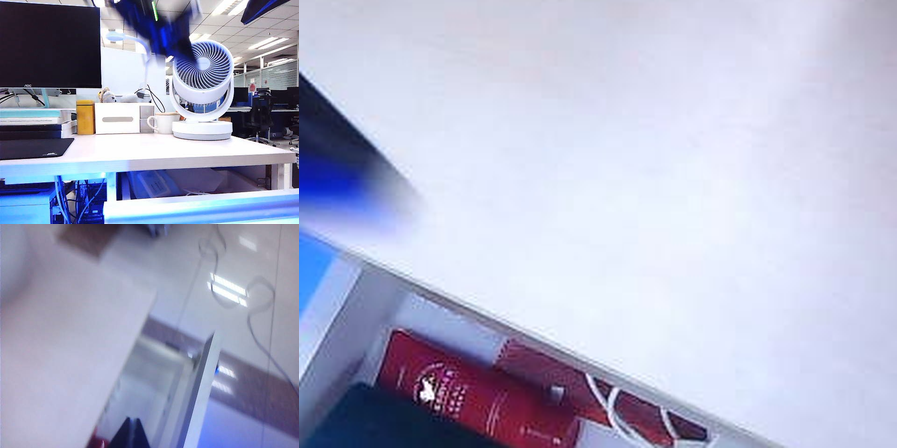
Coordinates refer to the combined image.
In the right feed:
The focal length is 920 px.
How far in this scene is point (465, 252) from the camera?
0.386 m

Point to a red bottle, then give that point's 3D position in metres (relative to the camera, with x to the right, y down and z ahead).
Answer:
[477,394], at (-0.066, 0.094, 0.498)

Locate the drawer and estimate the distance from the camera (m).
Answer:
(300, 354), 0.475 m

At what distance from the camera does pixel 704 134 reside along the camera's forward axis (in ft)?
1.314

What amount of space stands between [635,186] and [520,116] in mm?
61

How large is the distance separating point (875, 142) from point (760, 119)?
4.6cm

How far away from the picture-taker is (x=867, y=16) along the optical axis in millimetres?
416

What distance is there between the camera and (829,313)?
0.368 meters

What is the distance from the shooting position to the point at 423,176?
15.78 inches

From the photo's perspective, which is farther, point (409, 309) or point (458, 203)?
point (409, 309)

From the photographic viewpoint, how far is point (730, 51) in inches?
16.33

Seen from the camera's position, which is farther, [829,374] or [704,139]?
[704,139]

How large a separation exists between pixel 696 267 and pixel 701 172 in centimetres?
4.2

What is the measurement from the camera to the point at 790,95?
0.405 meters

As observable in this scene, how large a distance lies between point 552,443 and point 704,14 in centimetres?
22.8

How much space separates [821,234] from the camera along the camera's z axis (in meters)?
0.381

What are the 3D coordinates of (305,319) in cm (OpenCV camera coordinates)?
(-15.8, 5.1, 48.3)

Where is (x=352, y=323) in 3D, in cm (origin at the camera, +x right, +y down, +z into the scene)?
(-13.7, 5.6, 50.2)

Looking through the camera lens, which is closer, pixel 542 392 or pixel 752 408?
pixel 752 408
